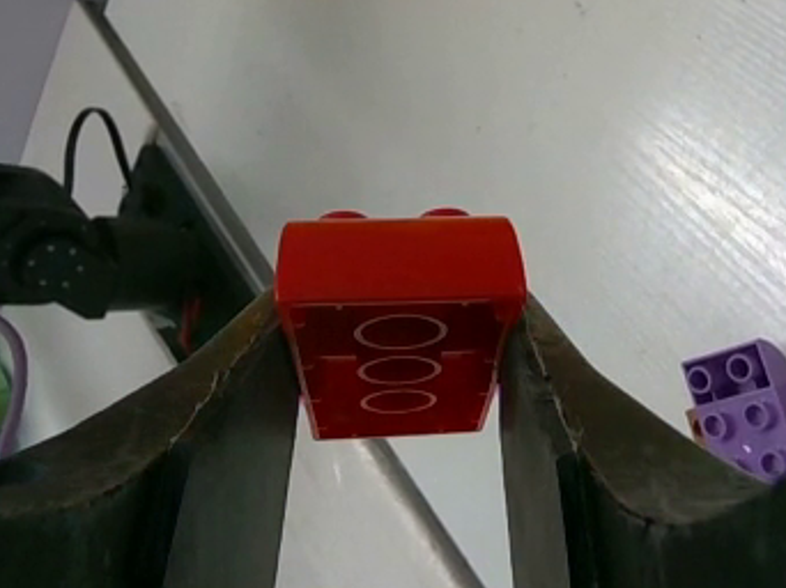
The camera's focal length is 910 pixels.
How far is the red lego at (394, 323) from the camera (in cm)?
12.8
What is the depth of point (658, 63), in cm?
36.6
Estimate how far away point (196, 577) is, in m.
0.083
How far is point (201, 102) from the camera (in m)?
0.628
